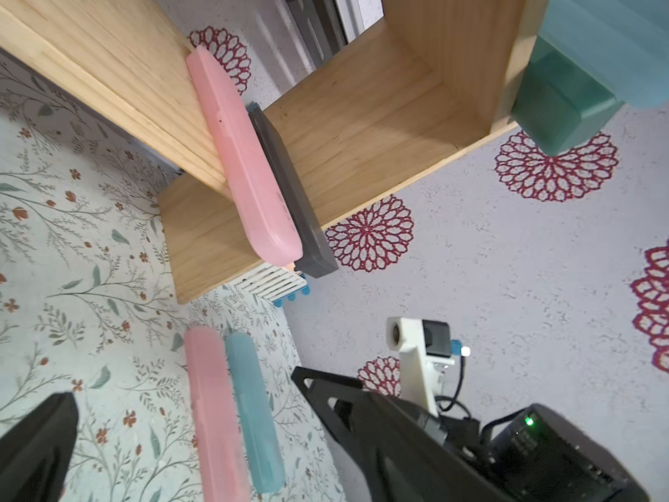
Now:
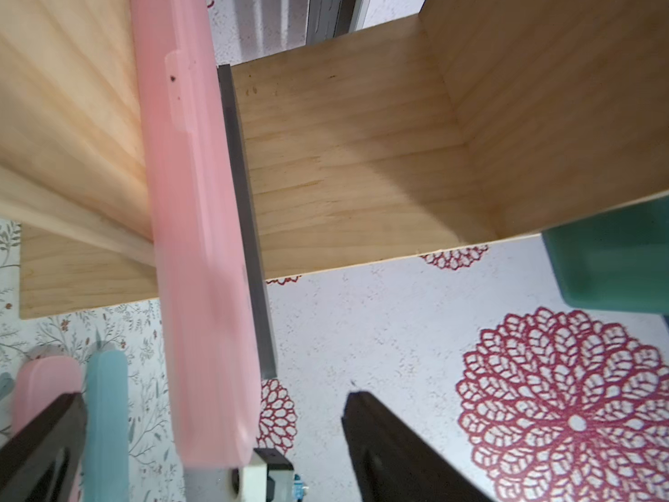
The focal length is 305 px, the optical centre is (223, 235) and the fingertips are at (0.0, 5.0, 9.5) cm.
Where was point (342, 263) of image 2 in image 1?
[372, 195]
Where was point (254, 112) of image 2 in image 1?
[288, 127]
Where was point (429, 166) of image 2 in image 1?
[419, 108]
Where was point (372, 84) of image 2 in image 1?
[363, 74]
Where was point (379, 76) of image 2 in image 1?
[367, 66]
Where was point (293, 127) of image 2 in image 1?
[316, 125]
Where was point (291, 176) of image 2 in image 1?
[322, 155]
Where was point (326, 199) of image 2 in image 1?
[350, 159]
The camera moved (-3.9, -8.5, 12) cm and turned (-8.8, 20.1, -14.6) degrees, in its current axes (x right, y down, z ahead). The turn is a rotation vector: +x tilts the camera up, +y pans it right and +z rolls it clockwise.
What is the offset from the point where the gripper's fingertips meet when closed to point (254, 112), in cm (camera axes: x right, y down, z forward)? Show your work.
In image 1: (288, 127)
Lens distortion: small
With the camera's turn undone = (288, 127) rotated by (8.8, -20.1, 14.6) degrees = (214, 82)
Shift in x = 214 - 254 = -40 px
Pixels from centre = 214 - 223 = -9 px
Depth = (focal length * move right - pixels from centre * move ahead) / shift = (305 * (-3.9) - (-9) * 12) / (-40) = (-1189.5 - (-108)) / (-40) = -1081.5 / (-40) = 27.0 cm
Right of the camera: about 2.7 cm
Down from the camera: about -10.2 cm
From the fingertips = (right, down, depth) - fingertips = (2.7, -10.2, 27.0) - (0.0, 5.0, 9.5) = (2.7, -15.2, 17.5) cm
Between the fingers? no
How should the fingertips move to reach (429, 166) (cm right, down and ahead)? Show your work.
In image 1: (419, 108)
Lens distortion: small
With the camera's turn undone = (419, 108) rotated by (8.8, -20.1, 14.6) degrees = (326, 112)
Shift in x = 326 - 429 = -103 px
Pixels from centre = 326 - 223 = 103 px
Depth = (focal length * move right - pixels from centre * move ahead) / shift = (305 * (-3.9) - 103 * 12) / (-103) = (-1189.5 - 1236) / (-103) = -2425.5 / (-103) = 23.5 cm
Right of the camera: about 15.9 cm
Down from the camera: about -5.1 cm
From the fingertips = (right, down, depth) - fingertips = (15.9, -5.1, 23.5) - (0.0, 5.0, 9.5) = (15.9, -10.1, 14.0) cm
Between the fingers? no
